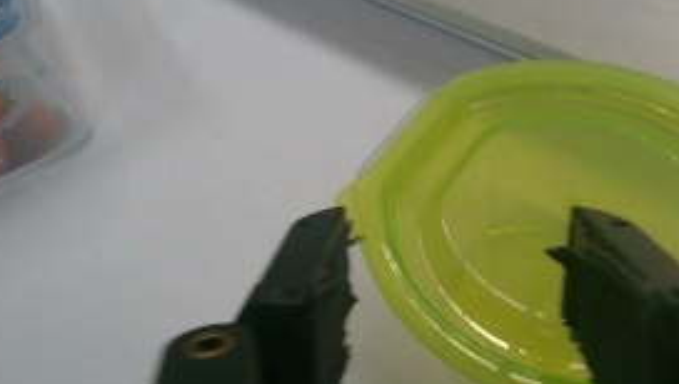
Check if the point at (348, 170) is closer to camera than the point at (408, 372). (Y/N) Answer: N
Of the point at (245, 312) and the point at (265, 96), which is a longer way from the camera? Tell me briefly. Answer: The farther one is the point at (265, 96).
Along the viewing direction, how far away is the point at (650, 283), in inches? Tell me briefly. Answer: 2.7 in from the camera.
Depth-wise, the point at (185, 382) or the point at (360, 285): which comes first? Tell me briefly. Answer: The point at (185, 382), by the look of it.
